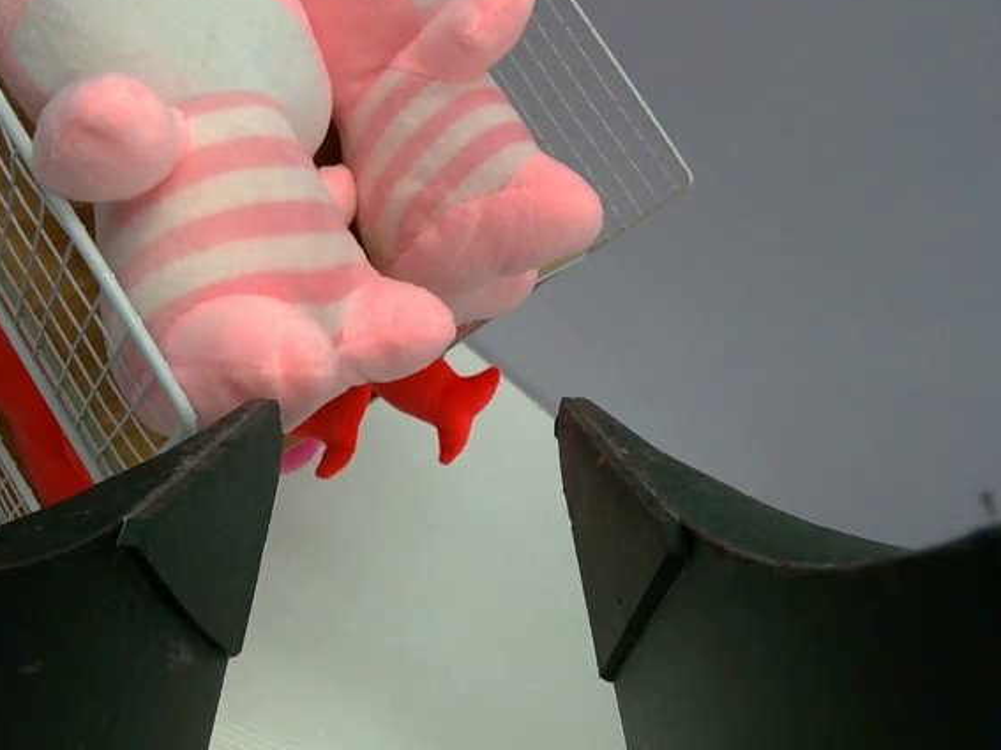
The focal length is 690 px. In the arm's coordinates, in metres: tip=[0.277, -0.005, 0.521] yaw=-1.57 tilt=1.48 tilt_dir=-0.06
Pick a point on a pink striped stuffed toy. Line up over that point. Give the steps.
Pink striped stuffed toy: pixel (145, 30)
Where the gripper would land: (30, 664)
Gap right in the picture ~ -0.074 m (as if seen from straight overhead; perspective puts the point's pixel right of the landing spot)
Gap up in the picture ~ 0.088 m
Picture right, in the arm's axes = (cos(yaw), sin(yaw)) = (cos(-1.57), sin(-1.57)) = (0.001, -1.000)
Picture up, in the arm's axes = (-sin(yaw), cos(yaw)) = (1.000, 0.001)
Move = gap right * picture right + gap up * picture up = -0.074 * (0.001, -1.000) + 0.088 * (1.000, 0.001) = (0.088, 0.074) m
Target = tip + move = (0.277, -0.005) + (0.088, 0.074) = (0.365, 0.069) m
Distance to move = sqrt(0.088**2 + 0.074**2) = 0.115 m
Lined up before the move (within 0.02 m)? 0.115 >= 0.02, so no
